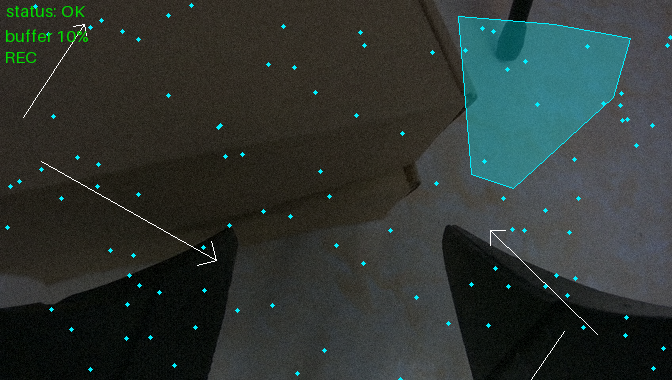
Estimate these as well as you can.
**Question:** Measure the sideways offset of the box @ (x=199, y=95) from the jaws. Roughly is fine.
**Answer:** 4cm left

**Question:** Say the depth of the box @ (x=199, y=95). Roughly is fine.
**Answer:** 10cm

